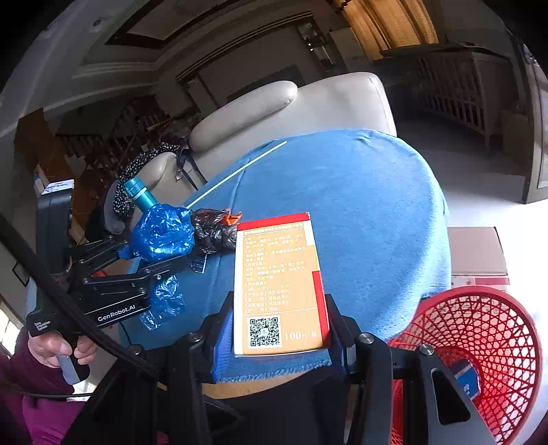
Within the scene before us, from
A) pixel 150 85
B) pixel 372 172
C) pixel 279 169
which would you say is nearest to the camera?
pixel 372 172

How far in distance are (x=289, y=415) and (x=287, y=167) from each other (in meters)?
0.54

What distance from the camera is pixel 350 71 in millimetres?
3023

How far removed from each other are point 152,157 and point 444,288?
4.199ft

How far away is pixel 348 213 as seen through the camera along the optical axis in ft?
0.98

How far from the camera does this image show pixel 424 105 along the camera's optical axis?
1466mm

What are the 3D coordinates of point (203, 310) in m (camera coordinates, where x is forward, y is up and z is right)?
(0.290, -0.103, -0.111)

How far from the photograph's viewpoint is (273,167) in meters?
0.60

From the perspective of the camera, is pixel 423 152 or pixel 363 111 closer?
pixel 363 111

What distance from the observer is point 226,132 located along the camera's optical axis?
0.78m

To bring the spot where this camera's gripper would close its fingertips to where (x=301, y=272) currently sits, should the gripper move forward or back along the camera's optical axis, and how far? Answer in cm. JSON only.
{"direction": "back", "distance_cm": 2.3}

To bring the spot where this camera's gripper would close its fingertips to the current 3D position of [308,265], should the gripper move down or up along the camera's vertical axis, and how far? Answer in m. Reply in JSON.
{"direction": "up", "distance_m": 0.024}

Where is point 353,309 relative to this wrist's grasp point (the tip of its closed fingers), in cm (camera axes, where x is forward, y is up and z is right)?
(6.2, -3.1, 7.3)

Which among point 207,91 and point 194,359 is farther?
point 207,91

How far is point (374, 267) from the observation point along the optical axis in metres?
0.21

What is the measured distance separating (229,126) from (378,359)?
0.89 metres

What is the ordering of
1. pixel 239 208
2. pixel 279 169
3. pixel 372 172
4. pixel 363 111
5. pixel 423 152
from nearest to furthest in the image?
pixel 372 172 < pixel 239 208 < pixel 279 169 < pixel 363 111 < pixel 423 152

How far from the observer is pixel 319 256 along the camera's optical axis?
10.50 inches

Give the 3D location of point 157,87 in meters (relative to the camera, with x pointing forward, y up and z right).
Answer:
(3.399, 3.696, -2.877)

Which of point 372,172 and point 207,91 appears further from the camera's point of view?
point 207,91

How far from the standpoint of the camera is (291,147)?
2.208ft

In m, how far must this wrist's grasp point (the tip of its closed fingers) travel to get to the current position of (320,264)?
0.14

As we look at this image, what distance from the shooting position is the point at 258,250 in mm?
118

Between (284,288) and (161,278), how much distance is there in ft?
0.44

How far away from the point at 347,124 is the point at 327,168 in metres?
0.45

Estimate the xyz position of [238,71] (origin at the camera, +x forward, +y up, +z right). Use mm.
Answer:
(3392, 3672, -848)

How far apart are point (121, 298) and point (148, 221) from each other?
3.27 inches
